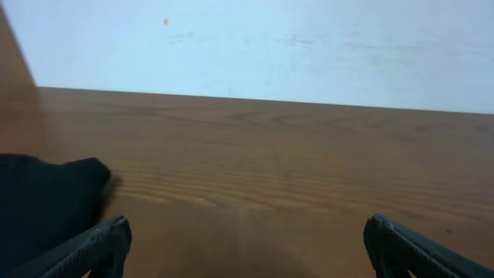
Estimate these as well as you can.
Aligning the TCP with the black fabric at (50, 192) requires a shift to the left.
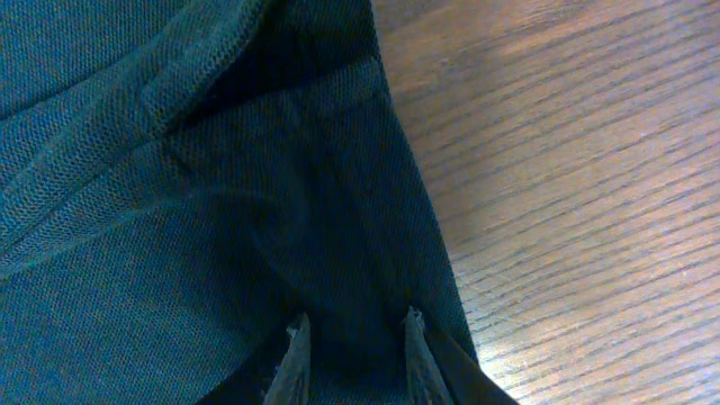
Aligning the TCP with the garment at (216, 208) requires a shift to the left.
